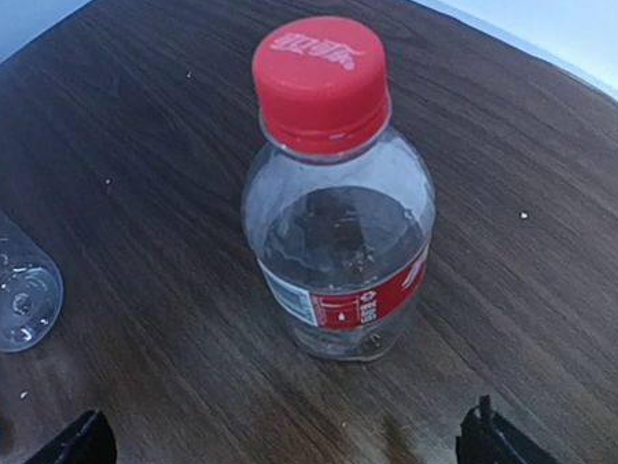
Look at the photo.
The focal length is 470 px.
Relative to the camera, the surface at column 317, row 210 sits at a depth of 12.1 cm.
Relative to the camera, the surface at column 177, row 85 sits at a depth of 34.1 cm.
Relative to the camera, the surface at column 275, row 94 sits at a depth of 9.4 cm.
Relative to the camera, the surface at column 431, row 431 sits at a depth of 19.8 cm.
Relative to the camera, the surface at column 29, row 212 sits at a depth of 29.4 cm.
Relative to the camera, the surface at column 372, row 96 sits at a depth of 9.5 cm.
